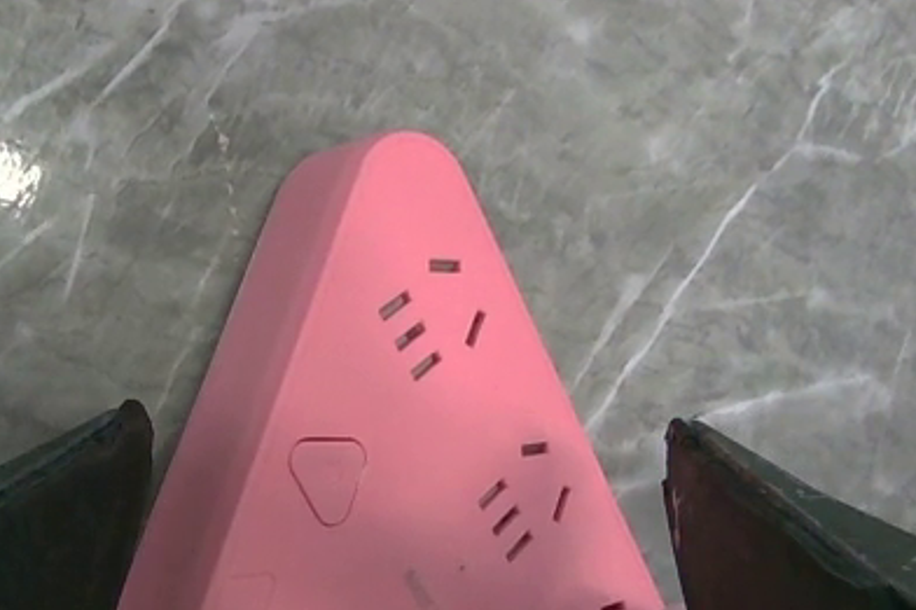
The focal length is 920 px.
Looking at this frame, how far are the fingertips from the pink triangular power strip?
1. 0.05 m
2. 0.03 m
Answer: 2.
